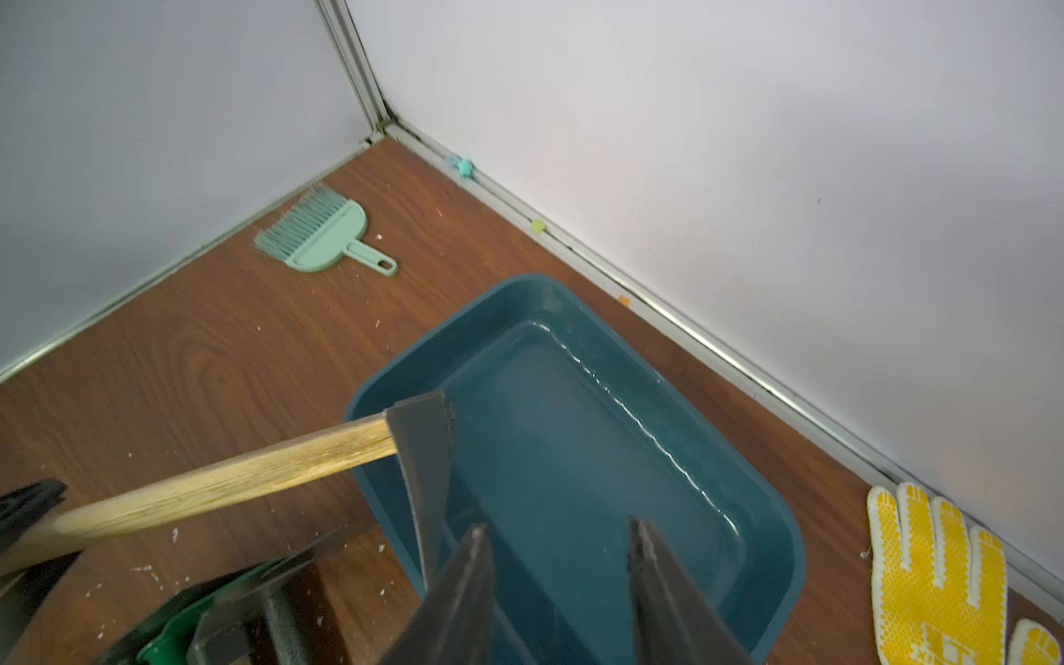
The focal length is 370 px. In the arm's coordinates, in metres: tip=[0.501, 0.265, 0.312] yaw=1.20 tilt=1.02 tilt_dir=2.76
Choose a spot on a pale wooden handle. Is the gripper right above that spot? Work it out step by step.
Pale wooden handle: at (301, 460)
Where the gripper would land: (553, 575)
Gap right in the picture ≈ -0.140 m
Gap up in the picture ≈ 0.045 m
Picture right, in the arm's axes = (cos(yaw), sin(yaw)) = (cos(1.20), sin(1.20)) = (0.362, 0.932)
Picture up, in the arm's axes = (-sin(yaw), cos(yaw)) = (-0.932, 0.362)
Move = gap right × picture right + gap up × picture up = -0.140 × (0.362, 0.932) + 0.045 × (-0.932, 0.362) = (-0.093, -0.114) m
Goal = tip + move = (0.501, 0.265) + (-0.093, -0.114) = (0.408, 0.151) m
Distance to move = √((-0.093)² + (-0.114)²) = 0.147 m
Lined up (within 0.02 m)? 0.147 ≥ 0.02, so no
